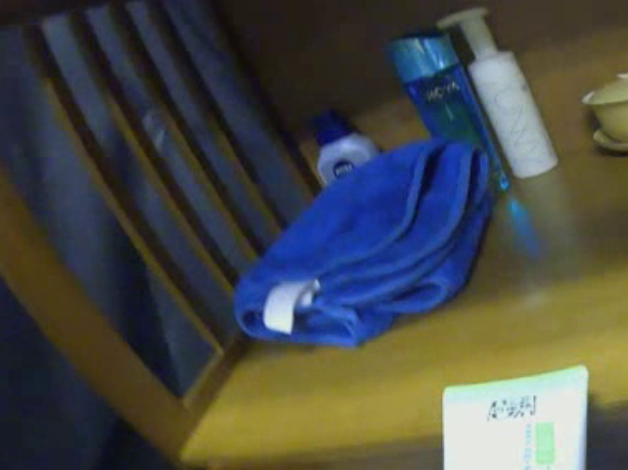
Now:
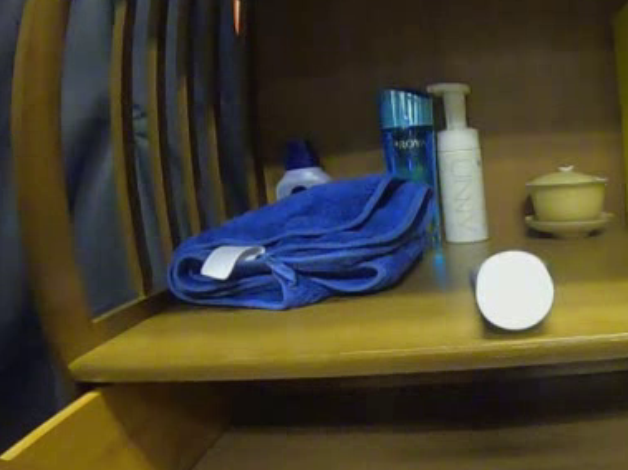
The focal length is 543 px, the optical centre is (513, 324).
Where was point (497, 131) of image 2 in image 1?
[535, 44]
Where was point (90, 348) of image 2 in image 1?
[188, 434]
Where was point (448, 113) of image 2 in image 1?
[472, 43]
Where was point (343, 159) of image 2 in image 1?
[377, 117]
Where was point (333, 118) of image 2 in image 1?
[349, 81]
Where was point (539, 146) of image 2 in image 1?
[587, 49]
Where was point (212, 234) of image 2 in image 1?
[262, 268]
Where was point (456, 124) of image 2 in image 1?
[486, 53]
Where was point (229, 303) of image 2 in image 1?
[304, 341]
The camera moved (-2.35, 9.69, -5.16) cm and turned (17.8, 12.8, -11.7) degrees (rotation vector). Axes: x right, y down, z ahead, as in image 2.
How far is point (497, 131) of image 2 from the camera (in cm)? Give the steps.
Match in image 1: (535, 44)
Lens distortion: too large to triangulate
Depth by eye ≈ 56.6 cm
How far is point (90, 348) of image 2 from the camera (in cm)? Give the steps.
Match in image 1: (188, 434)
Lens distortion: too large to triangulate
Depth by eye ≈ 28.6 cm
